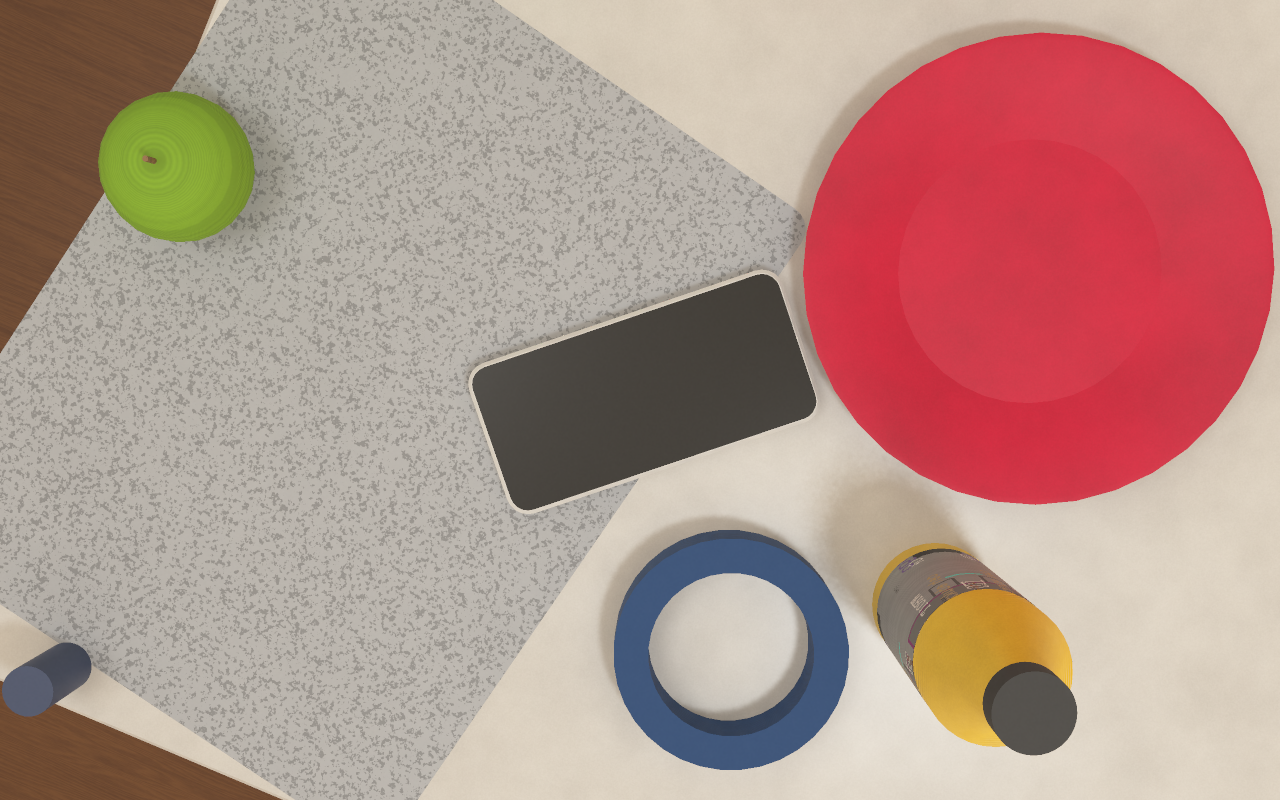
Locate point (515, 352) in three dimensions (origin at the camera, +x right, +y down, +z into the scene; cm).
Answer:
(-5.8, -2.2, 65.2)

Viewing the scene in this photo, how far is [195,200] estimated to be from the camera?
0.601 meters

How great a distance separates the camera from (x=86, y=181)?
140.3 centimetres

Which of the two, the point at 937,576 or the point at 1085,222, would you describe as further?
the point at 1085,222

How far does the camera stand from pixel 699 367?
65.0cm

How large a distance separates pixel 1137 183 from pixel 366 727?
1.449 feet

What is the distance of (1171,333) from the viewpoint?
0.647m

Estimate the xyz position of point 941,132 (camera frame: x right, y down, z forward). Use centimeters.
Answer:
(13.7, -12.2, 63.9)

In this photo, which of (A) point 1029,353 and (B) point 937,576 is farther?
(A) point 1029,353

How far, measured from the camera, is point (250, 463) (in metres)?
0.663

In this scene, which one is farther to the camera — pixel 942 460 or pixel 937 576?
pixel 942 460

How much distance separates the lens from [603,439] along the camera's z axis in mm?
653

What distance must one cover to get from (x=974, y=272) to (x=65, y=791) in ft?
3.895

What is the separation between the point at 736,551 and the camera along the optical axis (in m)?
0.641

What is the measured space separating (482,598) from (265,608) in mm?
103

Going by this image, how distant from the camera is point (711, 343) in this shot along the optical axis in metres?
0.649

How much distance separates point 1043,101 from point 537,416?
27.2cm
